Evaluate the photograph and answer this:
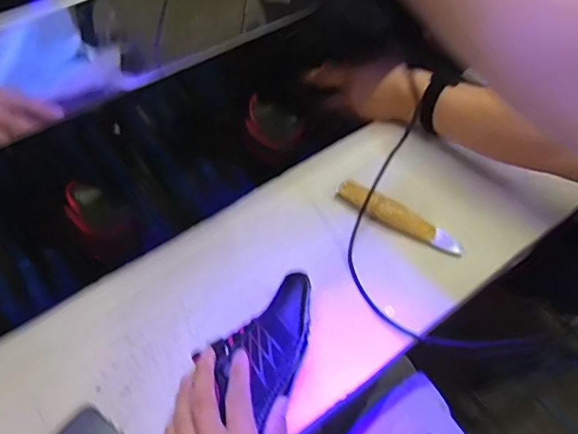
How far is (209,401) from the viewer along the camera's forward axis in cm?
40.9

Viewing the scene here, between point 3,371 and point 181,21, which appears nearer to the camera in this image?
point 3,371

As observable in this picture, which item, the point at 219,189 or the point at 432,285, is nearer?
the point at 432,285

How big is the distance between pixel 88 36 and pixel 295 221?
491mm

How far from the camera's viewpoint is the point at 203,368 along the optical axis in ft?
1.412

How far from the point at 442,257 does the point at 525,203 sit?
0.478 ft

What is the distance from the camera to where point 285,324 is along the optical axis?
0.444m

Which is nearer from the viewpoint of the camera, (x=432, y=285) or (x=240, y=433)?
(x=240, y=433)

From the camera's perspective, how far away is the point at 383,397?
2.061 ft

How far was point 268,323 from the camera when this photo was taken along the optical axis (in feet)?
1.467

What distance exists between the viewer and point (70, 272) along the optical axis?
618 millimetres

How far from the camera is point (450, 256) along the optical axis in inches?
23.34

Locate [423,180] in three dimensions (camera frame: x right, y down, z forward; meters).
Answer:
(0.171, -0.045, 0.647)

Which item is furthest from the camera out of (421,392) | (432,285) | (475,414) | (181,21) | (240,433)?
(475,414)

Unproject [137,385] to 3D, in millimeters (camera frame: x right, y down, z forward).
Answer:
(-153, 169, 467)

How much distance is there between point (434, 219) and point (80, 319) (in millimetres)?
438

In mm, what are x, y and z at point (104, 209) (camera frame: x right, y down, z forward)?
(-225, -7, 580)

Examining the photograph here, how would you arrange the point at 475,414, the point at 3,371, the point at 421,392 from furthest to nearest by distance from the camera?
1. the point at 475,414
2. the point at 421,392
3. the point at 3,371

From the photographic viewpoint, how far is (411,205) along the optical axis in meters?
0.639

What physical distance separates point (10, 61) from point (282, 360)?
2.159 feet

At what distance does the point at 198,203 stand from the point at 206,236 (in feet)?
0.424

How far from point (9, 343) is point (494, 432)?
114.4 cm

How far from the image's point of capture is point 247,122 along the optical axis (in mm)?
682
